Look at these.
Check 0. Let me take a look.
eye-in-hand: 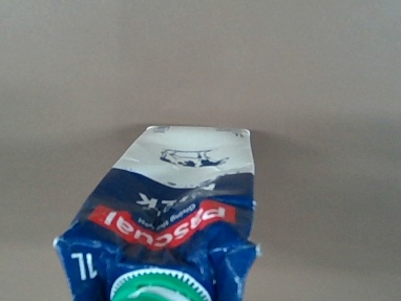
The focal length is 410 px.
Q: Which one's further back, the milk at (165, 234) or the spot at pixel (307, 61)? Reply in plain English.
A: The spot at pixel (307, 61) sits farther back.
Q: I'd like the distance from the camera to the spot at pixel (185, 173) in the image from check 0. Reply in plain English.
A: Looks like 0.198 m.
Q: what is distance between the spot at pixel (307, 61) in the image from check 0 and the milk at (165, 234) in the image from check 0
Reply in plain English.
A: They're about 0.220 m apart.
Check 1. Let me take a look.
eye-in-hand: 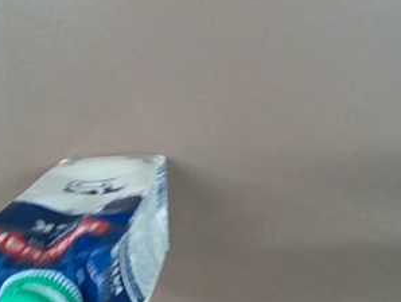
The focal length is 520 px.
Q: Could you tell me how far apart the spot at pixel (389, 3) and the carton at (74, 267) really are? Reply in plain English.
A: Around 0.274 m.
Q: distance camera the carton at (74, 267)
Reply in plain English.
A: 0.191 m, roughly.
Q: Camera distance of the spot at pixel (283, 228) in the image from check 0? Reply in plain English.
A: About 0.348 m.
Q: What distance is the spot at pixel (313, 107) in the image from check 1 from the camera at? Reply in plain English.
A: That's 0.363 m.
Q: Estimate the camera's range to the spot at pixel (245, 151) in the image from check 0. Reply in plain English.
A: It's roughly 0.253 m from the lens.
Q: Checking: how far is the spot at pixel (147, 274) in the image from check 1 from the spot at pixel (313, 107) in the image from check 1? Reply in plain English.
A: The distance is about 0.166 m.
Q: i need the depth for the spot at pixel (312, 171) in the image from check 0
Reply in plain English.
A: Approximately 0.333 m.
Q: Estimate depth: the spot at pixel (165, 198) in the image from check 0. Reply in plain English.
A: The depth is 0.165 m.
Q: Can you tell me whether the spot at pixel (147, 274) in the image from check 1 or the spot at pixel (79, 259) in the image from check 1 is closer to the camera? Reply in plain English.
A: Going with the spot at pixel (79, 259) in the image from check 1.
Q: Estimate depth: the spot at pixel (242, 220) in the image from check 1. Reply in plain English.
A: It's roughly 0.378 m from the lens.
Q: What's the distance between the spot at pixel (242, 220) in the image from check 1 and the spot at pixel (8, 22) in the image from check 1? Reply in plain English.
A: ~0.215 m
